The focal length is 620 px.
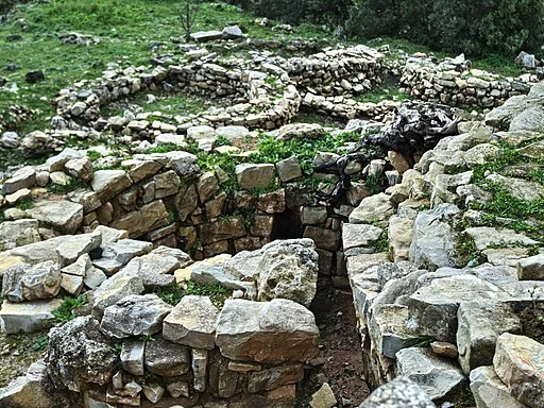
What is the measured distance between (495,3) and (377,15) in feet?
11.5

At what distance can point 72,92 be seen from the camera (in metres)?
12.1

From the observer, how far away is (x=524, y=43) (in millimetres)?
15641

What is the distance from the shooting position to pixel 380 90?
13.7m

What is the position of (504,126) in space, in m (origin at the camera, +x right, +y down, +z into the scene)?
(2.72, -0.90, 7.25)

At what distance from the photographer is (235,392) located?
479 centimetres

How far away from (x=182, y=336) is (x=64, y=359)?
2.88ft

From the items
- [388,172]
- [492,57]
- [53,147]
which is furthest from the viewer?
[492,57]

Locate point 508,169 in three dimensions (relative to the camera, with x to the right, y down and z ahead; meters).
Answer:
(2.22, -0.32, 5.83)

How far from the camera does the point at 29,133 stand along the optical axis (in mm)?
10727

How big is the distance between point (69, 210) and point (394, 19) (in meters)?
12.9

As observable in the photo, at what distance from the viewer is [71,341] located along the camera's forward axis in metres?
4.60

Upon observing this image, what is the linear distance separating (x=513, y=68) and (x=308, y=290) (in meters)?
11.5

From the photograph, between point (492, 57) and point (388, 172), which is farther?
point (492, 57)

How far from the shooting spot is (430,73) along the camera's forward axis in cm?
1304

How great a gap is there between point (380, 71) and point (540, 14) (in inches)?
185

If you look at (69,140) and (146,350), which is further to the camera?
(69,140)

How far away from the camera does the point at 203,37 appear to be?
15.9 meters

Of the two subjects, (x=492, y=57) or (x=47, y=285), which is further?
(x=492, y=57)

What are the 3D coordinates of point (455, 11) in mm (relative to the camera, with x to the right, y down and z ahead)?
(4629, -4870, 15664)

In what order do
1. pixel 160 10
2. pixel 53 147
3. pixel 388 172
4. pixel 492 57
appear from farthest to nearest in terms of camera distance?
1. pixel 160 10
2. pixel 492 57
3. pixel 53 147
4. pixel 388 172

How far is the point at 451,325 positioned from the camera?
3607 millimetres

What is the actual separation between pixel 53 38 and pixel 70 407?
548 inches
